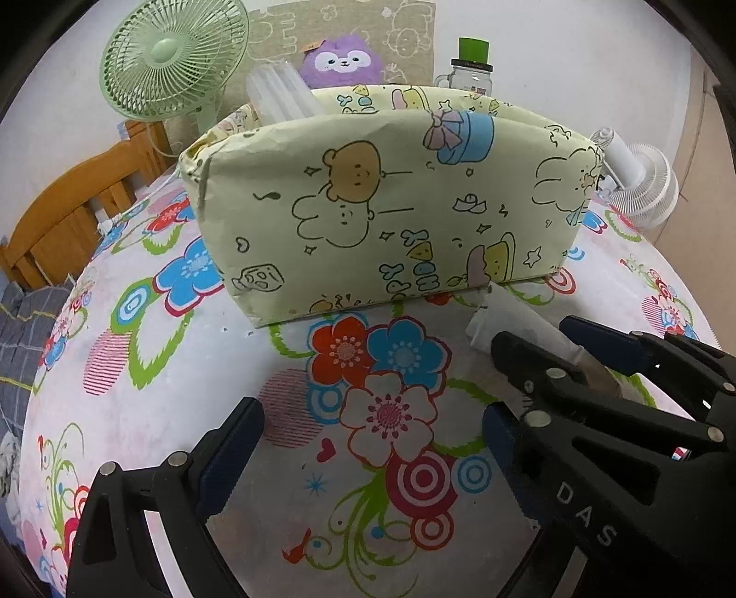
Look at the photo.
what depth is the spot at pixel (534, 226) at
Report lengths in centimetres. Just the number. 12.0
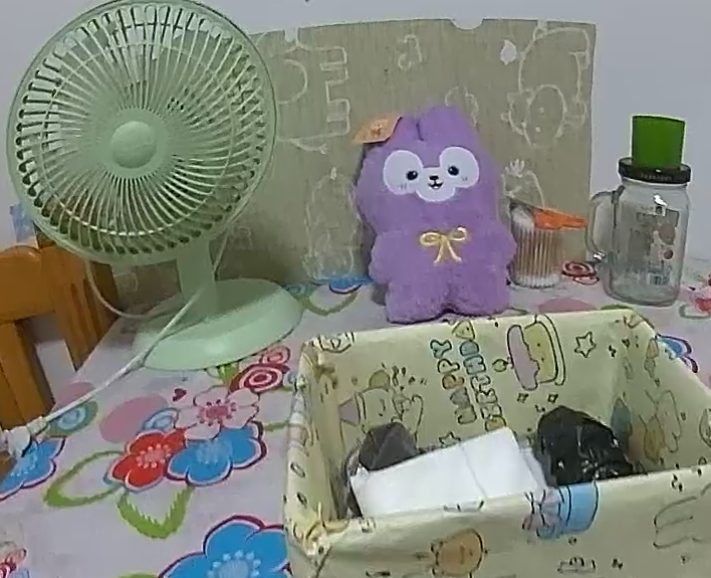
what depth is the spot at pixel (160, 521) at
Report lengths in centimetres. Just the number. 35.8
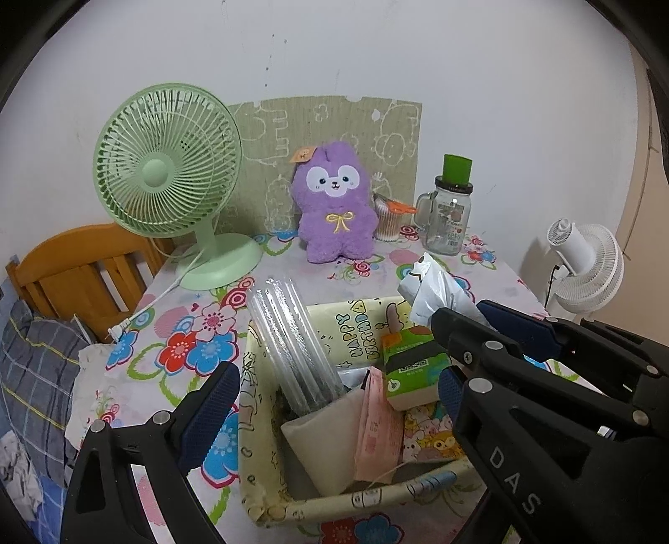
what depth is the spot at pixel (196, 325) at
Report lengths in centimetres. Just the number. 32.4
